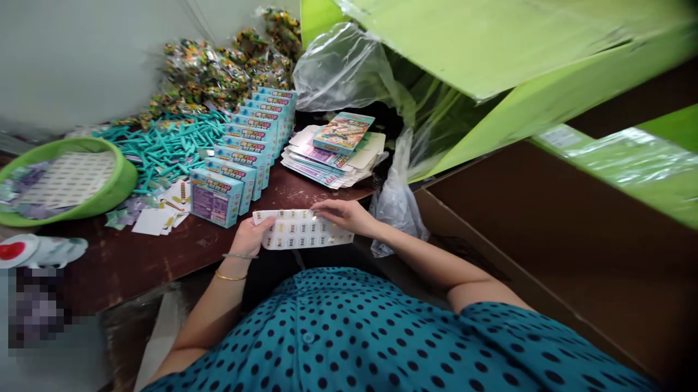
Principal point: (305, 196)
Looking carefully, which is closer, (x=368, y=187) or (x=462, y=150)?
(x=462, y=150)

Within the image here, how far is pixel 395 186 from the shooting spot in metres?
0.466

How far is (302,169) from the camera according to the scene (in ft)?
1.801

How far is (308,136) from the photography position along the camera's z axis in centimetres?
58.4

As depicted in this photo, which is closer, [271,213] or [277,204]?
[271,213]

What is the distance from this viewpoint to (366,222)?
1.020ft

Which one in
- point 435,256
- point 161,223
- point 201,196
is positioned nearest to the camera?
point 435,256

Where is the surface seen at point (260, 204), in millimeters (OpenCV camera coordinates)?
(-142, 34, 533)

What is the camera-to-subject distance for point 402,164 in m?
0.471

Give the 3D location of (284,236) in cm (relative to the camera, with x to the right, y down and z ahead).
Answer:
(-4.2, 10.8, 34.5)

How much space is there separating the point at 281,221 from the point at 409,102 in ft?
1.902

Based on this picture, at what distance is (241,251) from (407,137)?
0.575m

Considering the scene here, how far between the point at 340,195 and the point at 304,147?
23.8 centimetres

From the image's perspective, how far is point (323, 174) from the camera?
53.2cm

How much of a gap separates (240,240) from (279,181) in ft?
0.992

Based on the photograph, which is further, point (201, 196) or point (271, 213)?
point (201, 196)

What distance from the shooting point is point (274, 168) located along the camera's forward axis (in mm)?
584

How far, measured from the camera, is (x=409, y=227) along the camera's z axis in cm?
48.2

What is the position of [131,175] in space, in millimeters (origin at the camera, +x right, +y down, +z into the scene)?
(-541, -86, 534)

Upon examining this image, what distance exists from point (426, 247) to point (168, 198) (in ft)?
2.253

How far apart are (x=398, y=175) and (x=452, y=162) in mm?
125

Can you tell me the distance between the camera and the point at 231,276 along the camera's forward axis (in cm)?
31.8

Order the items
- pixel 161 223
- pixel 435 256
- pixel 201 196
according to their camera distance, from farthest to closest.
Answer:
pixel 161 223, pixel 201 196, pixel 435 256
